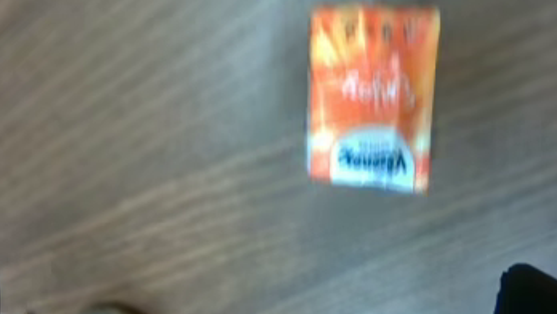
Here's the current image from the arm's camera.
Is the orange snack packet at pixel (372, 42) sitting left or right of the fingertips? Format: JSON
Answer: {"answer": "right"}
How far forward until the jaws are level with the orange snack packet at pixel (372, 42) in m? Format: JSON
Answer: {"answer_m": 0.124}
